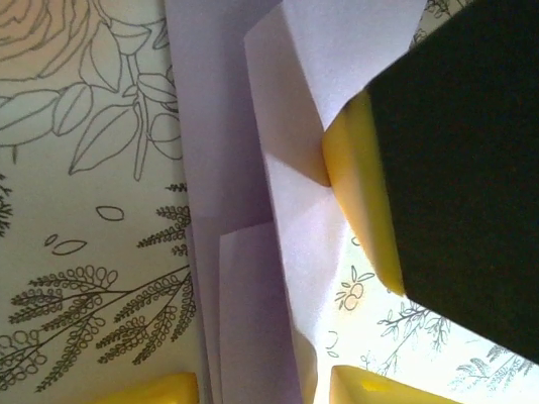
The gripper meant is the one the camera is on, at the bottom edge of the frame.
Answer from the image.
left-right and up-down from the gripper's centerline to the paper at x=62, y=288 (millimetres)	40 left and 30 up
the paper at x=62, y=288 camera range (millimetres)	77
